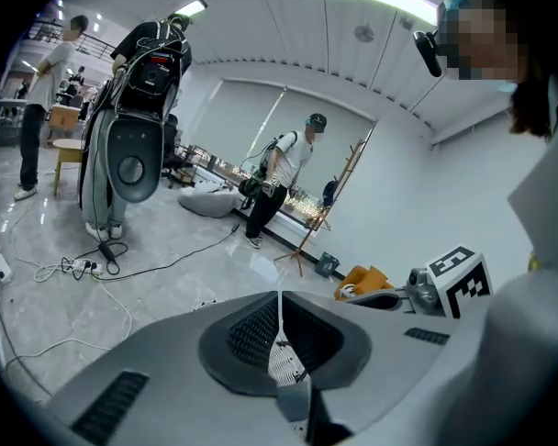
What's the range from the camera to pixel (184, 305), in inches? 25.1 inches.
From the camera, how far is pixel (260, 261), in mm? 1476 millimeters.
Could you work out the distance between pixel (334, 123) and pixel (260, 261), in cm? 235.9 centimeters.
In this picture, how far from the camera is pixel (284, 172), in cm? 149.2 centimeters.
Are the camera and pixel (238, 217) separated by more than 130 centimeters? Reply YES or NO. YES.
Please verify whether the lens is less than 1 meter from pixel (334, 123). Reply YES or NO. NO.
